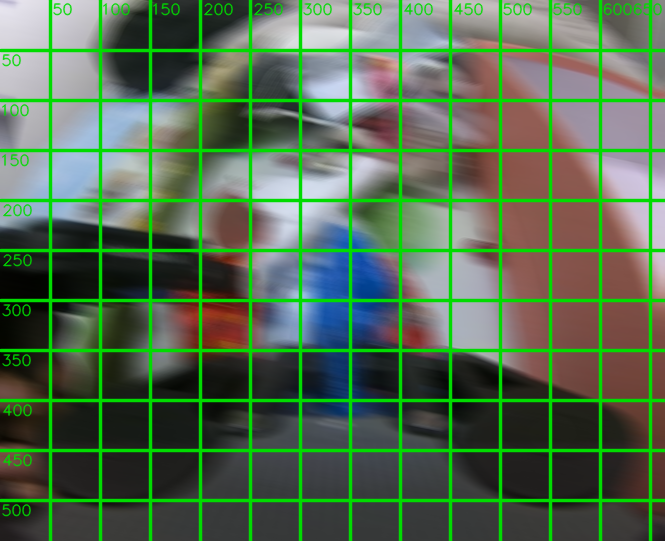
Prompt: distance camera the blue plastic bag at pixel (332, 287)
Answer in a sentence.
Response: The blue plastic bag at pixel (332, 287) lies at roughly 149 mm from the camera.

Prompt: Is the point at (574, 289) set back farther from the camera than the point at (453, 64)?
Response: no

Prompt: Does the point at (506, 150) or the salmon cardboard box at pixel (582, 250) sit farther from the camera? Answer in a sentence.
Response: Of the point at (506, 150) and the salmon cardboard box at pixel (582, 250), the one with the larger depth is the point at (506, 150).

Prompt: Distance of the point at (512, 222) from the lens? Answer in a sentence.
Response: Along the camera's viewing axis, the point at (512, 222) is 186 mm out.

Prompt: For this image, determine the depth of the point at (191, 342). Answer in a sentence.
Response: The camera is separated from the point at (191, 342) by 188 mm.

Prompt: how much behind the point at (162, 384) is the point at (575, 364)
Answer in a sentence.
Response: Relative to the point at (162, 384), the point at (575, 364) is further back by 37 mm.

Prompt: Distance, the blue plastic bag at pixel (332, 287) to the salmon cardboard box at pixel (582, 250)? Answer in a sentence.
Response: A string stretched from the blue plastic bag at pixel (332, 287) to the salmon cardboard box at pixel (582, 250) would measure 120 mm.

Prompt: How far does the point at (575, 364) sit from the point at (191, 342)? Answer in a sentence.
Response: Taking depth into account, the point at (191, 342) and the point at (575, 364) are 224 mm apart.

